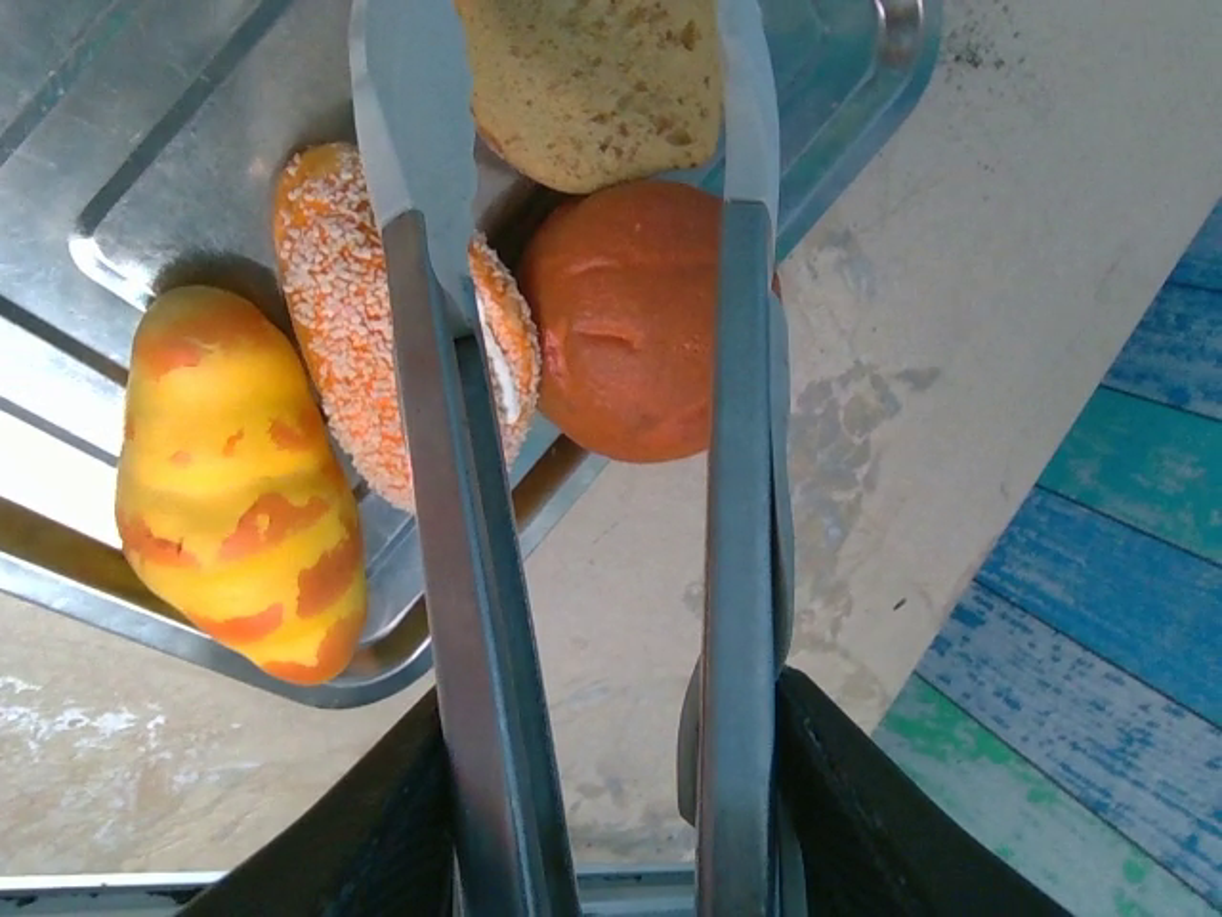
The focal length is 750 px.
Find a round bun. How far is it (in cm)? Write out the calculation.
Pixel: (631, 316)
Opposite edges: (611, 458), (622, 183)
Apparent size = √((622 − 611)² + (458 − 183)²) = 275 px
Actual size ≈ 8.4 cm
Distance from the camera = focal length × actual size / apparent size = 750 × 8.4 / 275 = 22.9 cm
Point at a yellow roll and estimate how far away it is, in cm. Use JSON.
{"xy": [239, 488], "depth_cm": 19.8}
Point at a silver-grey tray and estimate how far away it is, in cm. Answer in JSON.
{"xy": [115, 134], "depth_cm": 18.6}
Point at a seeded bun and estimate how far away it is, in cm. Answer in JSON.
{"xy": [344, 325], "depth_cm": 18.3}
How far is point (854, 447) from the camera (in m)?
0.371
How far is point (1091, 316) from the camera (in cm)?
42.4
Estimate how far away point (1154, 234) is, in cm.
42.1
